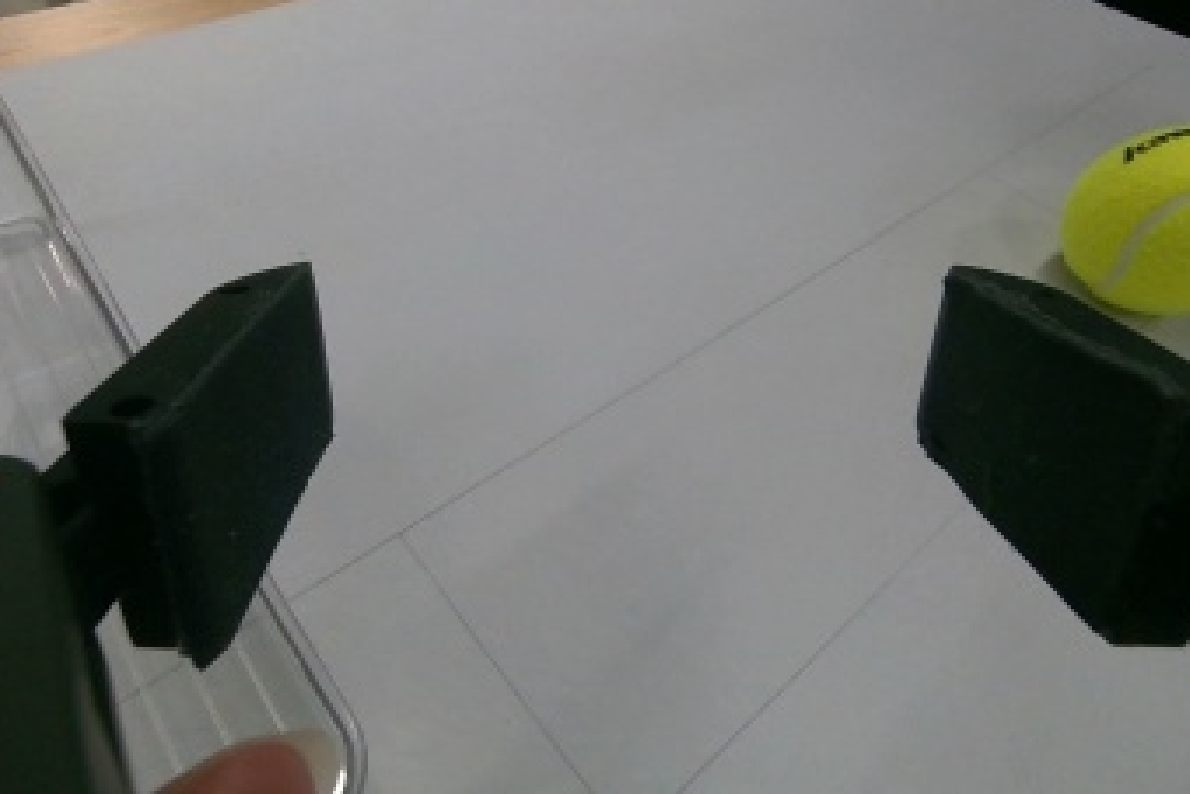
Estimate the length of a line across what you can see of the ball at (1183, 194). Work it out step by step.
Real size ≈ 6.3 cm
Opposite edges: (1183, 127), (1183, 313)
Size in the image = 313 - 127 = 186 px
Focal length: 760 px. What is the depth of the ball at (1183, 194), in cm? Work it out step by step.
Distance from the camera = focal length · real size / size in the image = 760 · 6.3 / 186 = 25.7 cm
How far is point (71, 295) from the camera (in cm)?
24.4
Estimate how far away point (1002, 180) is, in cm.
34.4
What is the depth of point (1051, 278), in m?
0.300
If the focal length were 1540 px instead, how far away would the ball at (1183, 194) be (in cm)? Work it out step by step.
Distance from the camera = focal length · real size / size in the image = 1540 · 6.3 / 186 = 52.2 cm
